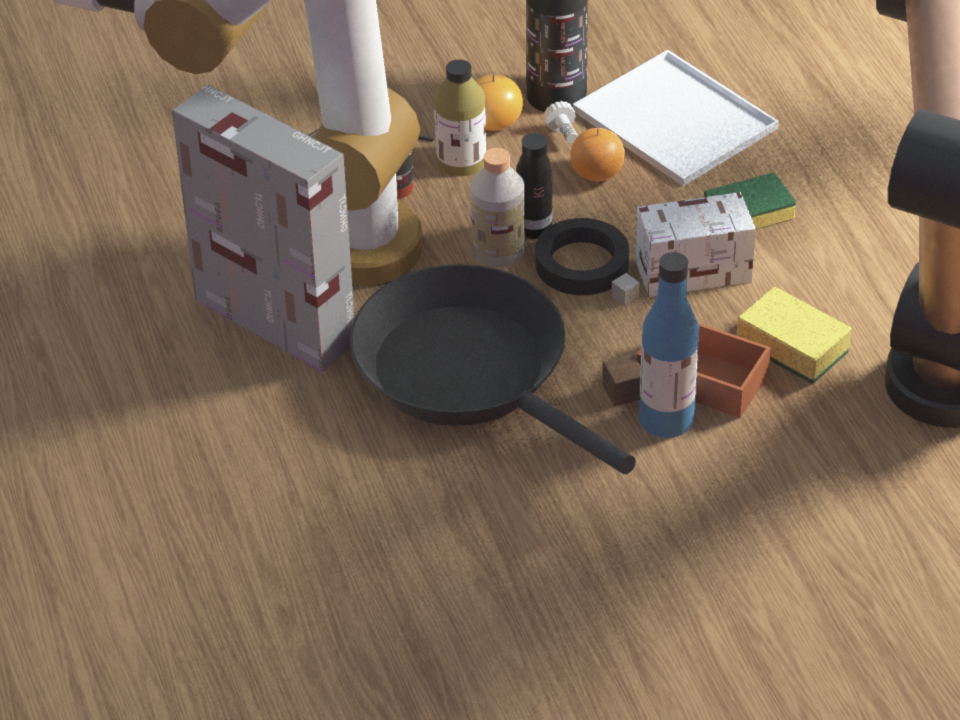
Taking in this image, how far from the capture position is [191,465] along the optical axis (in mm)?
2849

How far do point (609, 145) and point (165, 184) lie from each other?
1.774ft

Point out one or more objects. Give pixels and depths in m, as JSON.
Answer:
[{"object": "box", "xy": [266, 225], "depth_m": 2.855}]

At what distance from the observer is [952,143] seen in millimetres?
2580

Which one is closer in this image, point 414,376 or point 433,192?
point 414,376

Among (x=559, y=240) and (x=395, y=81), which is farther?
(x=395, y=81)

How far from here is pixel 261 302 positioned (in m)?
2.950

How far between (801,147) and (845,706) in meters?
0.870

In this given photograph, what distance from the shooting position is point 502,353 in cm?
296.2

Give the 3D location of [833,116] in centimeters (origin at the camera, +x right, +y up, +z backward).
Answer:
(43.9, 30.3, -326.5)

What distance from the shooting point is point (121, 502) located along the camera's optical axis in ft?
9.222

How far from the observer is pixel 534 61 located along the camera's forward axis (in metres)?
3.236

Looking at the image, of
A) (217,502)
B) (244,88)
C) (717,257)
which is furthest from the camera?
(244,88)

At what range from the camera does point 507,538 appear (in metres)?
2.765

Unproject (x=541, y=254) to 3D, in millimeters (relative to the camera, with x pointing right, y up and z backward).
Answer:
(71, 123, -3052)

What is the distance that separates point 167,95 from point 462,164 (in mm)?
409

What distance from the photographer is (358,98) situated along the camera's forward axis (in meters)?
2.896

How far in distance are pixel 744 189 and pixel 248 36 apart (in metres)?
0.708
